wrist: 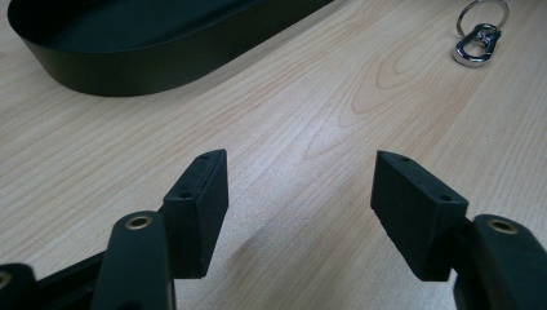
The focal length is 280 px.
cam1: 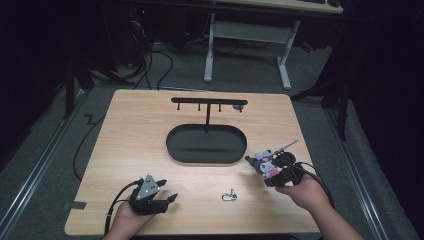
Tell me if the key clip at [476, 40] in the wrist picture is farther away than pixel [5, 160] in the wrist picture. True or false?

True.

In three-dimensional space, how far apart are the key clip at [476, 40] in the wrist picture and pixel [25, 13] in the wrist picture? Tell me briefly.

Roughly 31.6cm in a straight line.

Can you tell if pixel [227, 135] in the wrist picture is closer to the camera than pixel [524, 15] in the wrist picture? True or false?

True.

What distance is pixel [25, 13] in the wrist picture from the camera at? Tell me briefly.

Depth: 18.8cm.

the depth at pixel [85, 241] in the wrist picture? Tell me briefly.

Depth: 12.0cm.

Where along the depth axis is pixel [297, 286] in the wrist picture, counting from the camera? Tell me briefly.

10.9cm or so.

